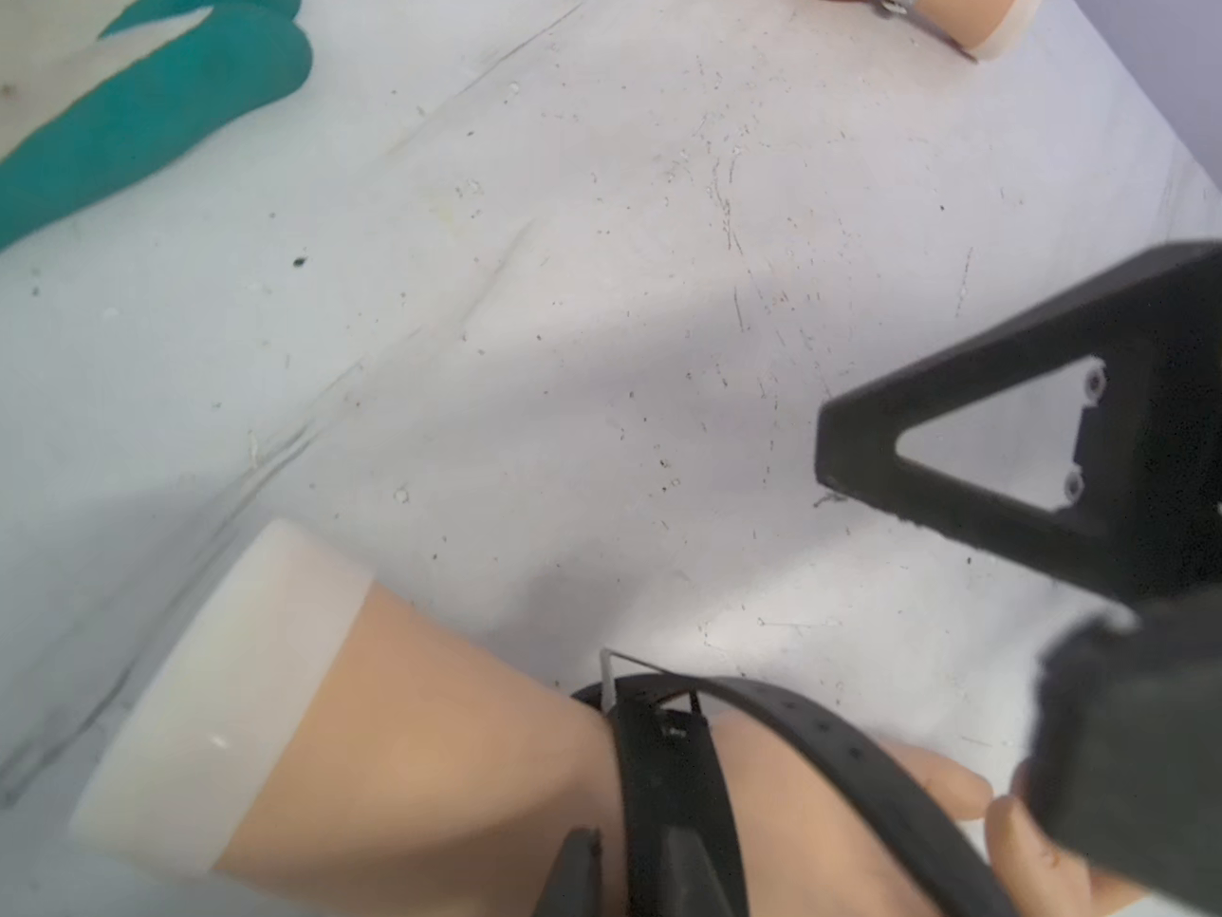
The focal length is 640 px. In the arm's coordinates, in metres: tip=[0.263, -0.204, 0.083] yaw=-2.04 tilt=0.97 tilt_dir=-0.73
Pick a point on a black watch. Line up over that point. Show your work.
Black watch: pixel (665, 802)
Going straight down, the gripper lands at: (631, 866)
Error right in the image ≈ 0.008 m
Error up in the image ≈ 0.009 m
Image right, in the arm's axes = (cos(yaw), sin(yaw)) = (cos(-2.04), sin(-2.04)) = (-0.452, -0.892)
Image up, in the arm's axes = (-sin(yaw), cos(yaw)) = (0.892, -0.452)
Move = error right × image right + error up × image up = 0.008 × (-0.452, -0.892) + 0.009 × (0.892, -0.452) = (0.004, -0.011) m
New position = tip + move = (0.263, -0.204) + (0.004, -0.011) = (0.267, -0.215) m
Distance to move = √(0.004² + (-0.011)²) = 0.012 m
Already lined up (within 0.02 m)? 0.012 < 0.02, so yes
